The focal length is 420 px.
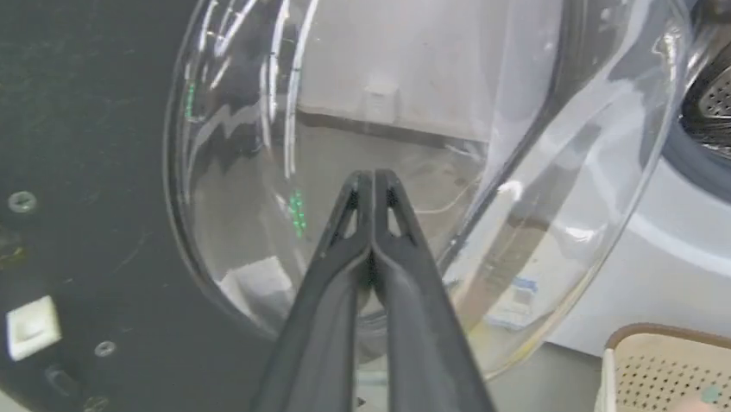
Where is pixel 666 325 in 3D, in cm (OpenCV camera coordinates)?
(36.6, 14.6, 50.7)

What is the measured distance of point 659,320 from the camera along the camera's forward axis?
0.537 m

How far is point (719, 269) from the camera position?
46.3cm

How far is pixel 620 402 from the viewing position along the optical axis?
0.545 metres

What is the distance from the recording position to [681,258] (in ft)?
1.563

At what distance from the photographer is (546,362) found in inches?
25.62

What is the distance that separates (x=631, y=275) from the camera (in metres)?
0.519

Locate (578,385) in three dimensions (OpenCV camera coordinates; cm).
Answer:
(30.5, 25.8, 61.6)

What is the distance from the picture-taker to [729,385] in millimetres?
508

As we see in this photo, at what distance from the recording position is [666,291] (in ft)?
1.670

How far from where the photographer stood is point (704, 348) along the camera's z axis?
49.7cm

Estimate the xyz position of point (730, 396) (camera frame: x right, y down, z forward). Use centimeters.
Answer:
(45.6, 24.1, 51.6)

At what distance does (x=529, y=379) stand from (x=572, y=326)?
0.337ft
